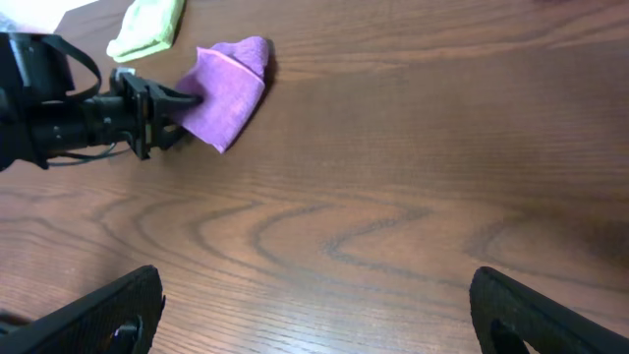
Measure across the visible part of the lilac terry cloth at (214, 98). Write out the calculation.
Physical span ≈ 16.2 cm
Edge pixels: (194, 134), (249, 37)
Apparent span = √((249 - 194)² + (134 - 37)²) = 112 px
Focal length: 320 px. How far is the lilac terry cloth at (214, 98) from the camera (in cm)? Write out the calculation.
Depth = focal length · physical span / apparent span = 320 · 16.2 / 112 = 46.3 cm
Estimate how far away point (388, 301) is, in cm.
29.4
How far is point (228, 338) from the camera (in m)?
0.341
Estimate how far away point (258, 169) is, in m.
0.410
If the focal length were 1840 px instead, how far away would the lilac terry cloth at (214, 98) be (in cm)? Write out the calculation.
Depth = focal length · physical span / apparent span = 1840 · 16.2 / 112 = 266.1 cm
